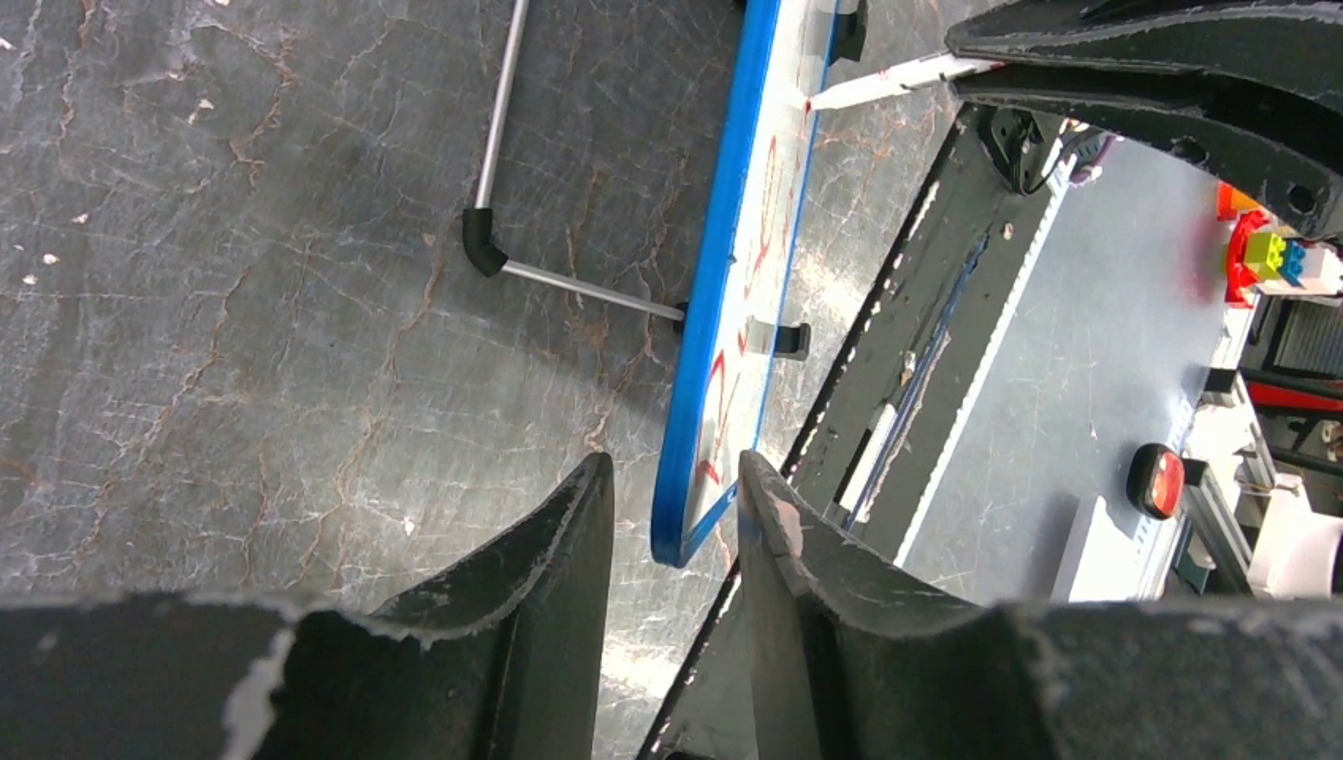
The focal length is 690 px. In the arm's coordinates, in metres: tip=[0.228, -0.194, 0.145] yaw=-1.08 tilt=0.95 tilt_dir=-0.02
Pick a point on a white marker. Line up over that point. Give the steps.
White marker: pixel (939, 67)
Spot straight below the gripper: (674, 467)
Gap right in the image: about 0.126 m
Gap up in the image: about 0.116 m
Image right, in the arm's axes = (cos(yaw), sin(yaw)) = (cos(-1.08), sin(-1.08)) = (0.471, -0.882)
Image up, in the arm's axes = (-sin(yaw), cos(yaw)) = (0.882, 0.471)
Move = gap right * image right + gap up * image up = 0.126 * (0.471, -0.882) + 0.116 * (0.882, 0.471) = (0.162, -0.056) m
Goal = tip + move = (0.228, -0.194) + (0.162, -0.056) = (0.390, -0.250) m
Distance to move = sqrt(0.162^2 + (-0.056)^2) = 0.171 m
Lined up to begin with (within 0.02 m)? 0.171 >= 0.02, so no
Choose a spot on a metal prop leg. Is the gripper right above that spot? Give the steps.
Metal prop leg: pixel (491, 262)
Spot straight below the gripper: (674, 467)
Gap right in the image: about 0.007 m (measured in the arm's xy plane; from this camera angle, the point appears left of the landing spot)
Gap up in the image: about 0.053 m
Image right, in the arm's axes = (cos(yaw), sin(yaw)) = (cos(-1.08), sin(-1.08)) = (0.471, -0.882)
Image up, in the arm's axes = (-sin(yaw), cos(yaw)) = (0.882, 0.471)
Move = gap right * image right + gap up * image up = 0.007 * (0.471, -0.882) + 0.053 * (0.882, 0.471) = (0.050, 0.019) m
Goal = tip + move = (0.228, -0.194) + (0.050, 0.019) = (0.278, -0.175) m
Distance to move = sqrt(0.050^2 + 0.019^2) = 0.053 m
Lined up (within 0.02 m)? 0.053 >= 0.02, so no
